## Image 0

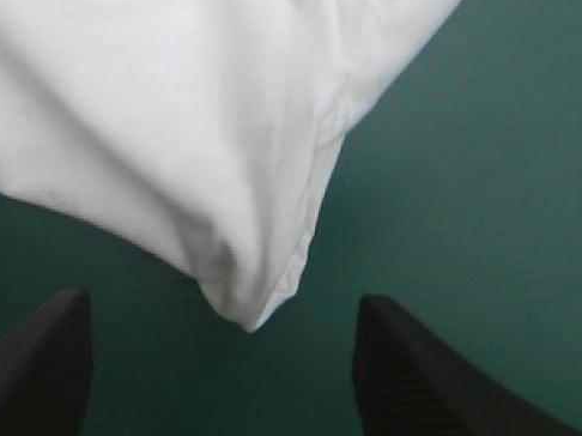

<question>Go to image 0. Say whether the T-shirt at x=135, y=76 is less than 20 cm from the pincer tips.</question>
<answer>Yes.</answer>
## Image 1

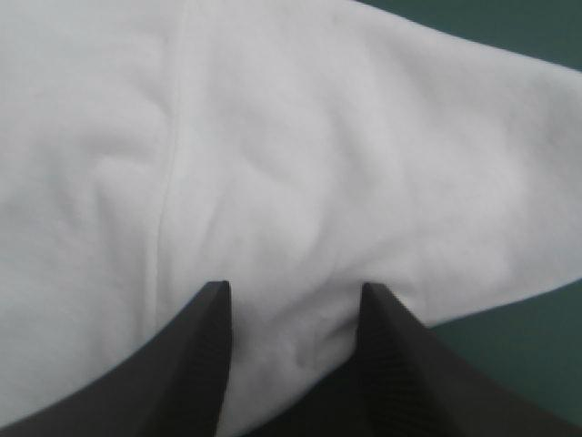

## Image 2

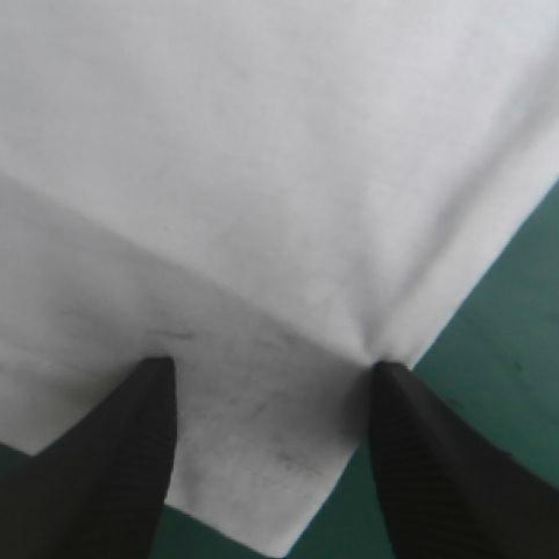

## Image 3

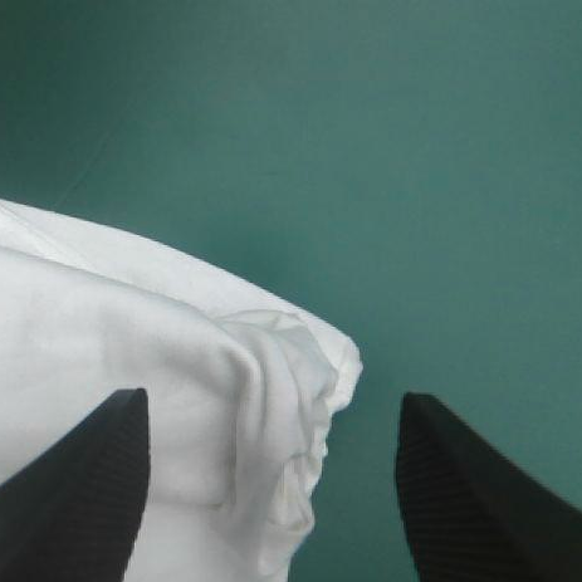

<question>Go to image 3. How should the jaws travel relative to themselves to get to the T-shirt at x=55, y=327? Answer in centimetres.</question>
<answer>left by 6 / up by 0 / forward by 5</answer>
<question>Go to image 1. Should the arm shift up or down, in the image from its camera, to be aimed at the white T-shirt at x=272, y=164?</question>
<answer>up</answer>
